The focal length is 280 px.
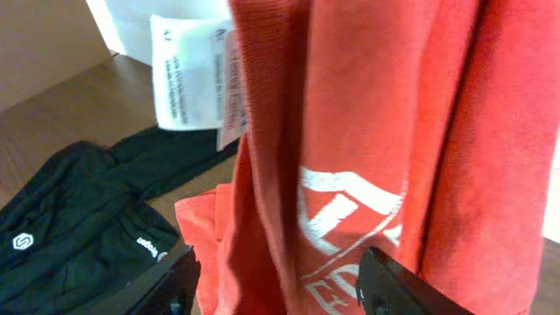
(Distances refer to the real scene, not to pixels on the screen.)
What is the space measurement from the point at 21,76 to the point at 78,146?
27.8 centimetres

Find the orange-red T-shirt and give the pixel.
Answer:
(367,131)

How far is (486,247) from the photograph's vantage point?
0.101 metres

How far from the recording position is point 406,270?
0.073m

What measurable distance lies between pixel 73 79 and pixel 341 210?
87.6 centimetres

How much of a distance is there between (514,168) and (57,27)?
2.899 feet

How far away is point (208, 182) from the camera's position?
51.2 cm

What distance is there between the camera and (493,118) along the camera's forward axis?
90 mm

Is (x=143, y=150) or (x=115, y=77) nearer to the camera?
(x=143, y=150)

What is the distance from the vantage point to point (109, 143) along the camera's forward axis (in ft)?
1.881

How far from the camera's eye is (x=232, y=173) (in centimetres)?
52.7

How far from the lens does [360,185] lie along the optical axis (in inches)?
3.23

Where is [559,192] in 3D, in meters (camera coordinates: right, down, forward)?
(0.393, 0.050, 0.393)

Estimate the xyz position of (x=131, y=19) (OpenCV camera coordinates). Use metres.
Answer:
(-0.357, -0.336, 0.689)

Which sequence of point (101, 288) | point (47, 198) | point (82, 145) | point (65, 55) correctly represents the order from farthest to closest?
point (65, 55) > point (82, 145) > point (47, 198) > point (101, 288)

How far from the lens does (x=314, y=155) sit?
0.264 ft

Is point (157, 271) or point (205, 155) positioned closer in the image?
point (157, 271)

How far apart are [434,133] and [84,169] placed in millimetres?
560
